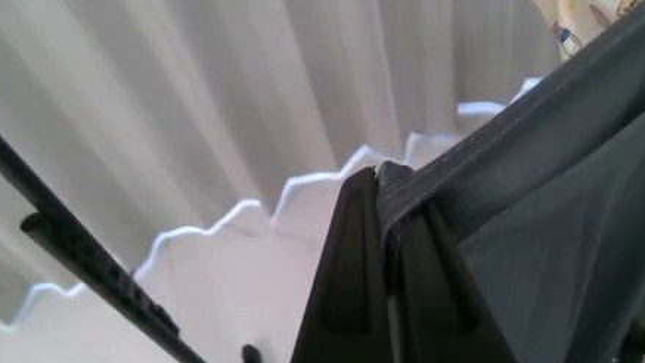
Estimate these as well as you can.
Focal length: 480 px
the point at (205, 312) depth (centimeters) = 122.7
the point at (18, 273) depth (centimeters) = 130.3
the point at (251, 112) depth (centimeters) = 121.9
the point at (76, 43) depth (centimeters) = 97.0
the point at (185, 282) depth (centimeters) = 129.8
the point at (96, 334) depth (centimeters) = 124.5
